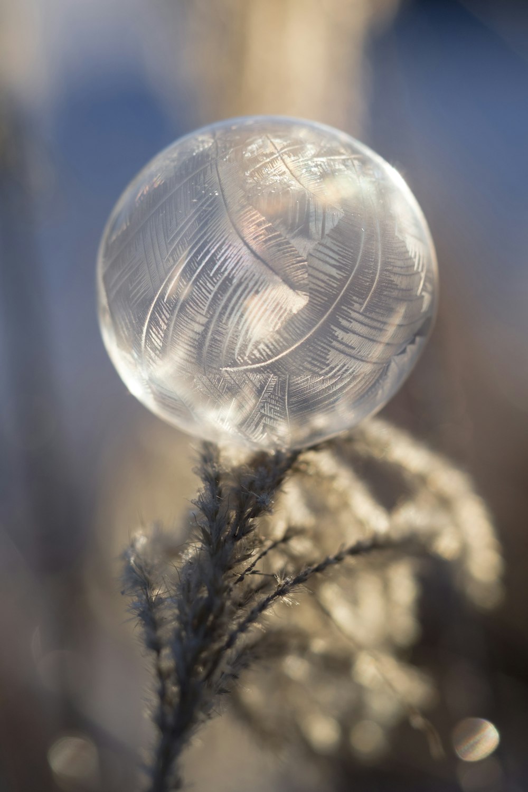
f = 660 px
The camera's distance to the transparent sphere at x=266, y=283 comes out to 7.4 cm.
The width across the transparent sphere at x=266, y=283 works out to 4.0 cm.
